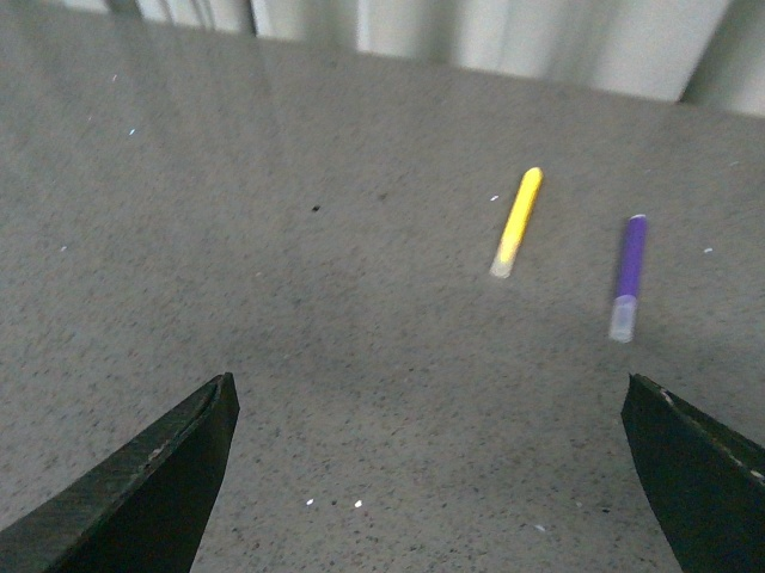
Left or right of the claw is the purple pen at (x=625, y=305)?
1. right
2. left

1

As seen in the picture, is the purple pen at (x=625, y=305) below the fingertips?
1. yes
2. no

2

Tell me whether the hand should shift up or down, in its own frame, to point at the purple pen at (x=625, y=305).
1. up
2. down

2

